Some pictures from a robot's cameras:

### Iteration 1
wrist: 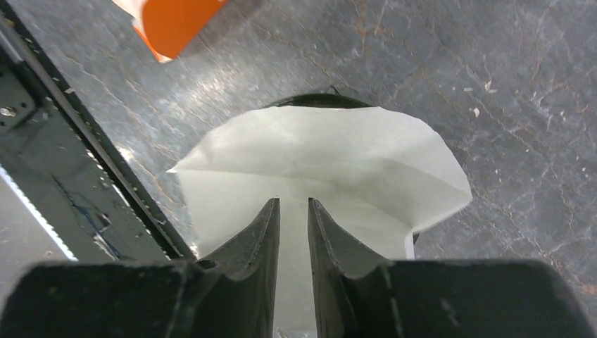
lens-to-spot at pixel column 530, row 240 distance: 12.4 in
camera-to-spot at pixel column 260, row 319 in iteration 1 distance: 2.8 in

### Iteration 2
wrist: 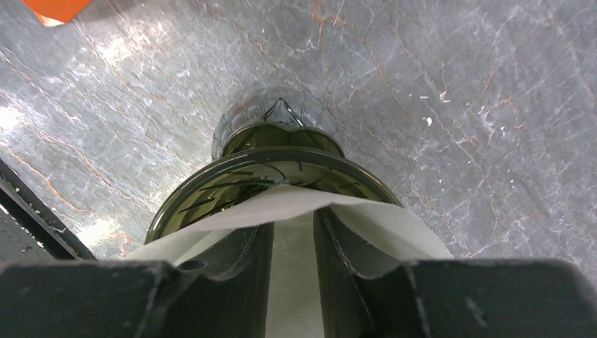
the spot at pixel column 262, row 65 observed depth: 9.9 in
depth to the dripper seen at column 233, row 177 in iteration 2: 4.1 in
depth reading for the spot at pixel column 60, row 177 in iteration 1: 14.5 in
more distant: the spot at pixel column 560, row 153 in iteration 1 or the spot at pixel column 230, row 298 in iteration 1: The spot at pixel column 560, row 153 in iteration 1
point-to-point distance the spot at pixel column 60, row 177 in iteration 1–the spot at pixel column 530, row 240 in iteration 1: 21.4 in
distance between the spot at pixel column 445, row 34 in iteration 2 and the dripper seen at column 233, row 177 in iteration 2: 9.5 in
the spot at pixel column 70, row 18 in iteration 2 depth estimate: 8.9 in
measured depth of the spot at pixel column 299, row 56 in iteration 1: 11.8 in
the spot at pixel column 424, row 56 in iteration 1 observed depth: 11.2 in
